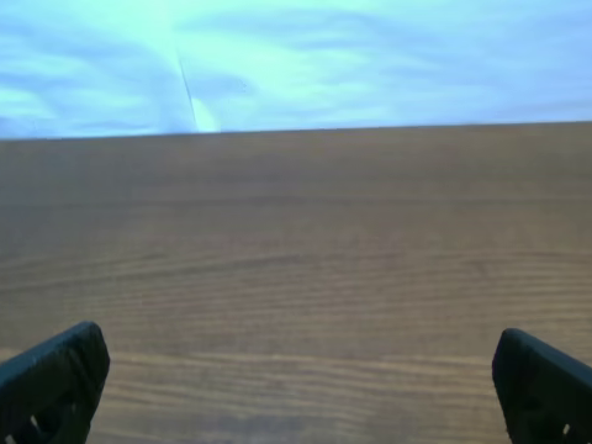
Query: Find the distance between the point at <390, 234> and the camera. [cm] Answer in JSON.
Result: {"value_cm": 46.8}
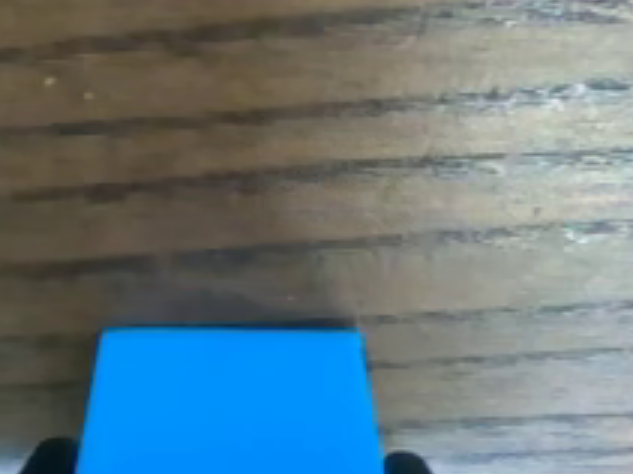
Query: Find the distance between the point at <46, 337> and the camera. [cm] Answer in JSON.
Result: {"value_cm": 9.7}
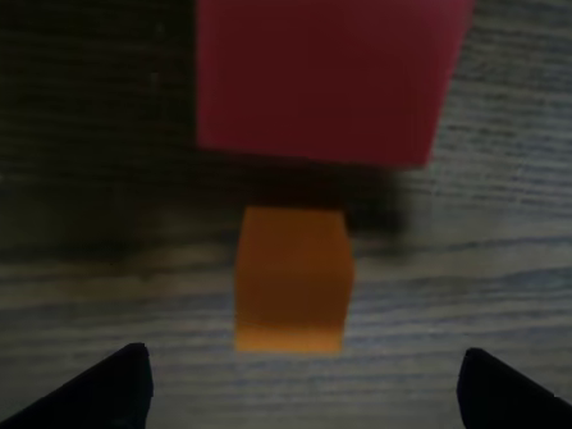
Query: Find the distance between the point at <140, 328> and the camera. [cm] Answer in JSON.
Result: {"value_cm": 13.1}
